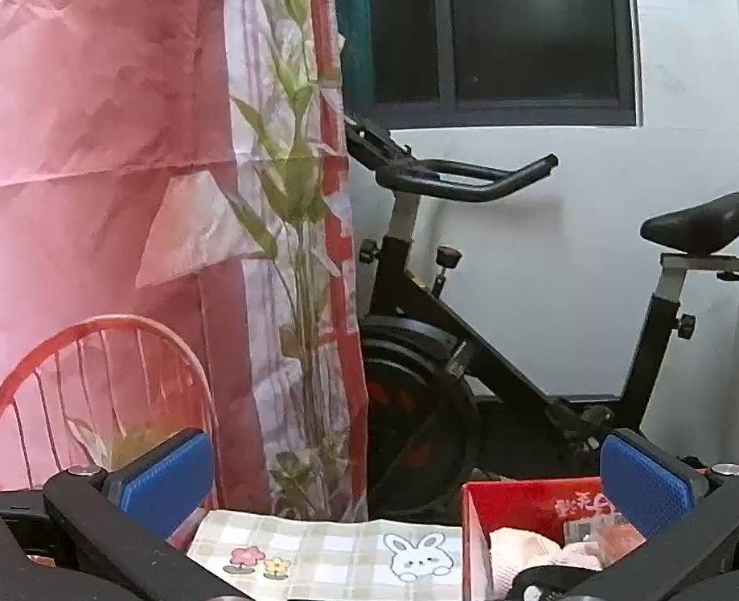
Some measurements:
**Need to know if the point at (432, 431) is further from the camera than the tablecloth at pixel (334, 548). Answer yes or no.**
yes

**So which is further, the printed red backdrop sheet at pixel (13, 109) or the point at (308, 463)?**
point at (308, 463)

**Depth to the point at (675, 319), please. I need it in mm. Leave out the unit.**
1141

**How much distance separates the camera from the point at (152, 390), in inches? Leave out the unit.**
25.9

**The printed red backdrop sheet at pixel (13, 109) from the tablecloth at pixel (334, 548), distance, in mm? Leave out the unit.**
590

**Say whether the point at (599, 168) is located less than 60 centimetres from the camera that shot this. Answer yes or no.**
no

